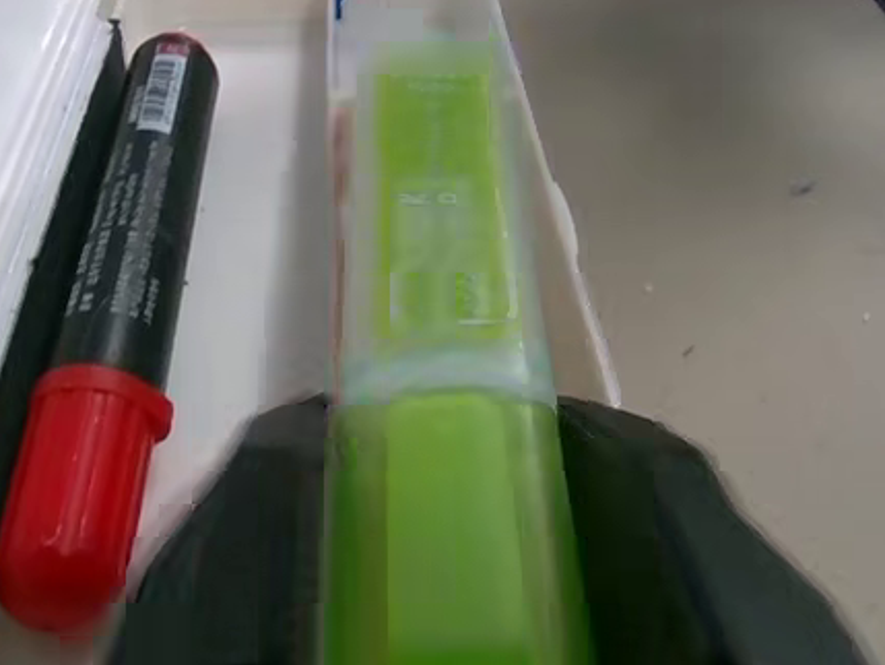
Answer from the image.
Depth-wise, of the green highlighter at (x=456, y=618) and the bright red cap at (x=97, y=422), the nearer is the green highlighter.
